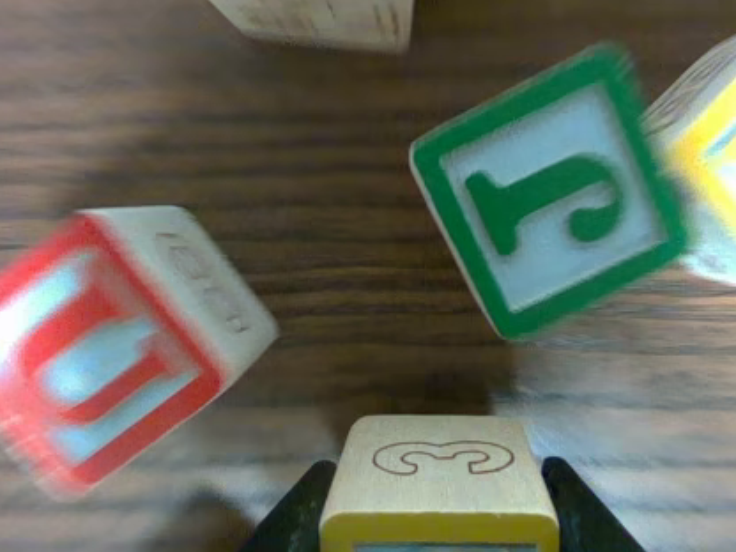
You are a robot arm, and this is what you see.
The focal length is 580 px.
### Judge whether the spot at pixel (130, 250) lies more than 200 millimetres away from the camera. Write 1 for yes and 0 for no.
0

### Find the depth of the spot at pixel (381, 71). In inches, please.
Approximately 4.0 inches.

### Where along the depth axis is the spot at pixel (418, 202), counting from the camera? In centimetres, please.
It's roughly 10.5 centimetres from the lens.

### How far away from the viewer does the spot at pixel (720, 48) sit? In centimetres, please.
Around 9.2 centimetres.

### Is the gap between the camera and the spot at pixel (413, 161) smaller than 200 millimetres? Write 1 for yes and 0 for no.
1

